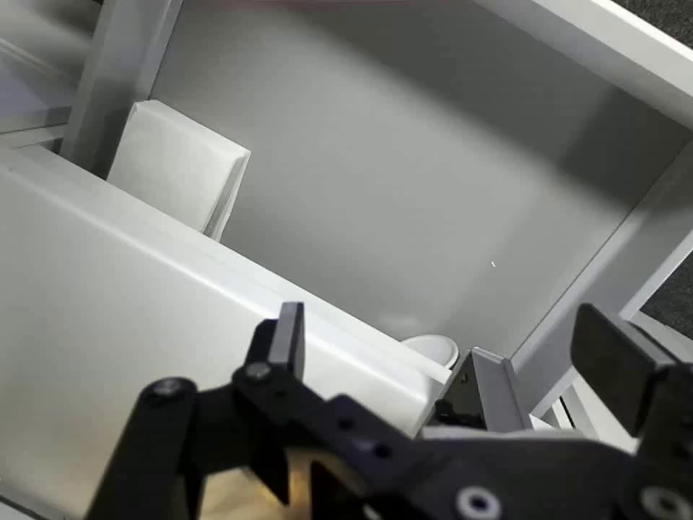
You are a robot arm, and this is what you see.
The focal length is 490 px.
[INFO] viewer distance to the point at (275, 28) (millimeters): 475
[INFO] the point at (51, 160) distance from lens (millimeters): 433
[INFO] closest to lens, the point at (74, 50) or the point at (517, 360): point at (517, 360)
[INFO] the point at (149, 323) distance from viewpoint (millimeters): 372
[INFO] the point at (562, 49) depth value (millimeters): 442
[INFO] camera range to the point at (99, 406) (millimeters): 403
